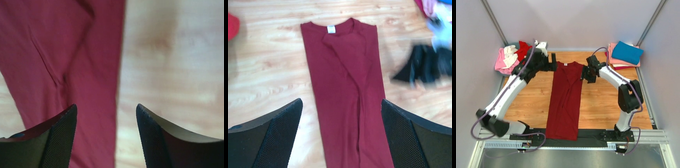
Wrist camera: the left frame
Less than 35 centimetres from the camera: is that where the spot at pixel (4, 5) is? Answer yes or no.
yes
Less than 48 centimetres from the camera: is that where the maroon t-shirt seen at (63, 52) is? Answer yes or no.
yes
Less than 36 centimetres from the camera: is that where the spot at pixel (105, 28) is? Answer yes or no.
yes
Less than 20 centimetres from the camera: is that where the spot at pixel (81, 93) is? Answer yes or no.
no
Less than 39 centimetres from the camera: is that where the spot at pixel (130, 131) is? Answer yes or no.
yes
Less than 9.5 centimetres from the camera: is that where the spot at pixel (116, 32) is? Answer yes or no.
no
